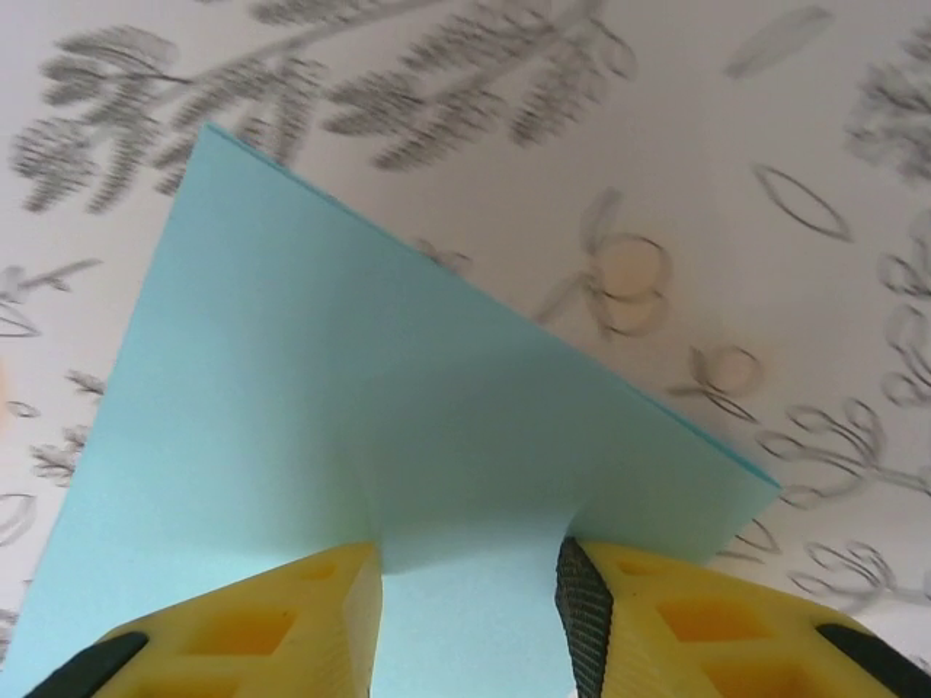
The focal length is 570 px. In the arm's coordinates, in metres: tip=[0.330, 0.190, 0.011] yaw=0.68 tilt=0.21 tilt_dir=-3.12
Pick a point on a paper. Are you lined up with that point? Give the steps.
Paper: at (317, 391)
Where the gripper would land: (477, 564)
Error right in the picture ≈ -0.023 m
Error up in the picture ≈ 0.030 m
Picture right, in the arm's axes = (cos(yaw), sin(yaw)) = (cos(0.68), sin(0.68)) = (0.778, 0.629)
Picture up, in the arm's axes = (-sin(yaw), cos(yaw)) = (-0.629, 0.778)
Move = error right · picture right + error up · picture up = -0.023 · (0.778, 0.629) + 0.030 · (-0.629, 0.778) = (-0.037, 0.009) m
New position = tip + move = (0.330, 0.190) + (-0.037, 0.009) = (0.293, 0.199) m
Distance to move = √((-0.037)² + 0.009²) = 0.038 m
Lined up (within 0.02 m)? 0.038 ≥ 0.02, so no
